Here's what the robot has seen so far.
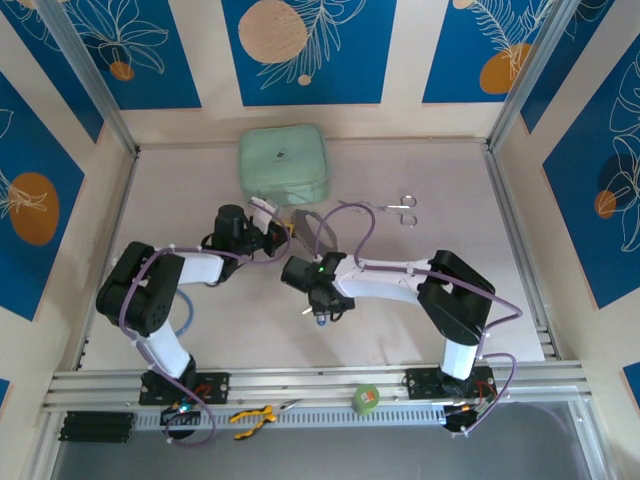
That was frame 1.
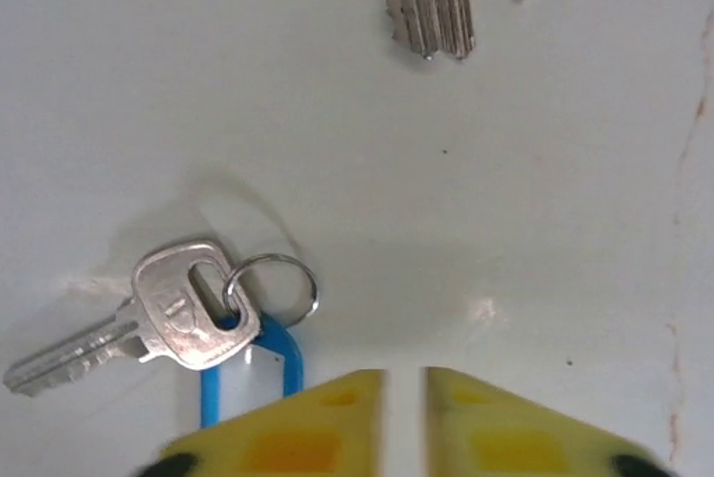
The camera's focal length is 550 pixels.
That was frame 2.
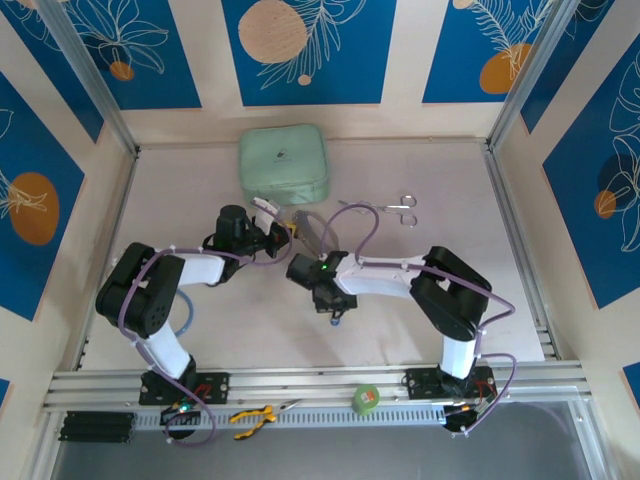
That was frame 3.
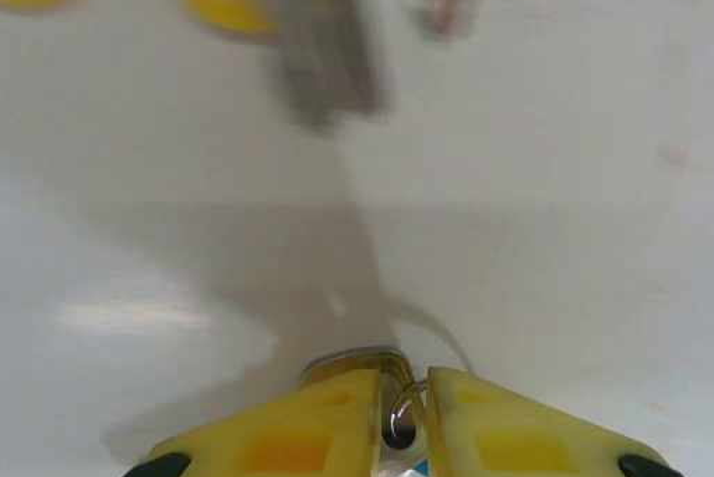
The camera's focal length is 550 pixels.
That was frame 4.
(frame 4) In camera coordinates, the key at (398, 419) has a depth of 9.2 cm.
